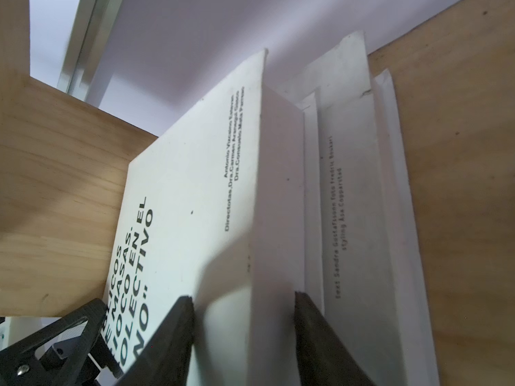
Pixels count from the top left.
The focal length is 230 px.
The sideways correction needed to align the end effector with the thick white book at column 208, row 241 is 0.5 inches to the left.
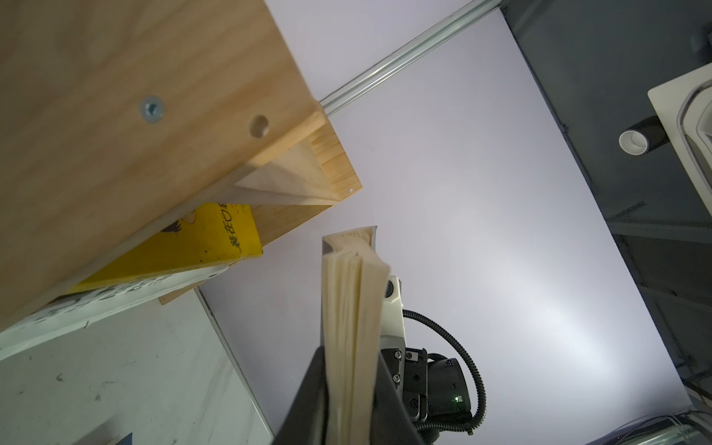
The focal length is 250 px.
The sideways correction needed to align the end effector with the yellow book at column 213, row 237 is 5.1 inches to the left.
